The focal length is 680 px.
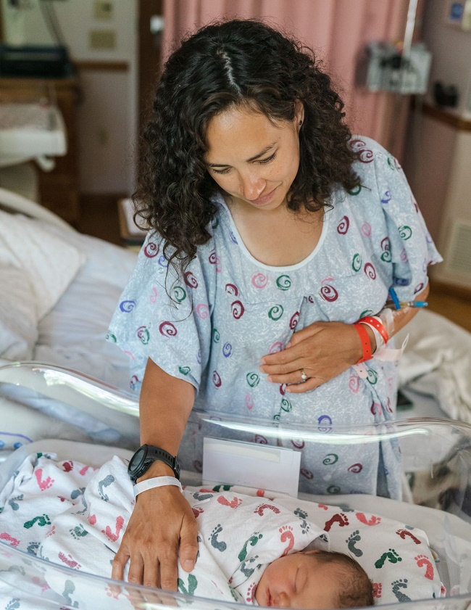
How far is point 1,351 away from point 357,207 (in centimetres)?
98

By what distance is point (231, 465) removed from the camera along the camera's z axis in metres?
1.23

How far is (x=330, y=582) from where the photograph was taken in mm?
1003

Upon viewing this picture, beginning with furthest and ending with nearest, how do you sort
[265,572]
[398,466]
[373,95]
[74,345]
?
[373,95]
[74,345]
[398,466]
[265,572]

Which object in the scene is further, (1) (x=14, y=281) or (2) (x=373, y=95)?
(2) (x=373, y=95)

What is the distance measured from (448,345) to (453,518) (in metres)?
1.16

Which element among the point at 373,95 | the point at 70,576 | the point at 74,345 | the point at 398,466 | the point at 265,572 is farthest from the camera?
the point at 373,95

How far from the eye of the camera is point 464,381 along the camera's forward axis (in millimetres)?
2074

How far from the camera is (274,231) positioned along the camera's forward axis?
121 centimetres

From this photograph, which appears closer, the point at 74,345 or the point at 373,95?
the point at 74,345

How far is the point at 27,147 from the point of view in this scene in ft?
10.0

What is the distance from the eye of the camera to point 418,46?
3.30 m

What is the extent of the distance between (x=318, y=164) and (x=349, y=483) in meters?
0.60

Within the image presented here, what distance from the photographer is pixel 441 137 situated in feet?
11.6

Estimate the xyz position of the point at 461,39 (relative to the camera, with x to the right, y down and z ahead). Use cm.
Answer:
(111, -130, 334)

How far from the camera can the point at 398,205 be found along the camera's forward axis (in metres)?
1.24

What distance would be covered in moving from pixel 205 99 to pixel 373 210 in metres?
0.41

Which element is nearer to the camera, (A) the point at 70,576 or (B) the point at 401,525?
(A) the point at 70,576

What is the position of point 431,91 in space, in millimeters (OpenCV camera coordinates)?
(1040, -1134, 3615)

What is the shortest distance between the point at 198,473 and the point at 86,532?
0.26 meters

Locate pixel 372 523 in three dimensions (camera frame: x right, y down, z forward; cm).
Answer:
(23, 37, 116)

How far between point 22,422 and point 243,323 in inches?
19.6

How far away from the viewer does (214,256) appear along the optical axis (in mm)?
1183
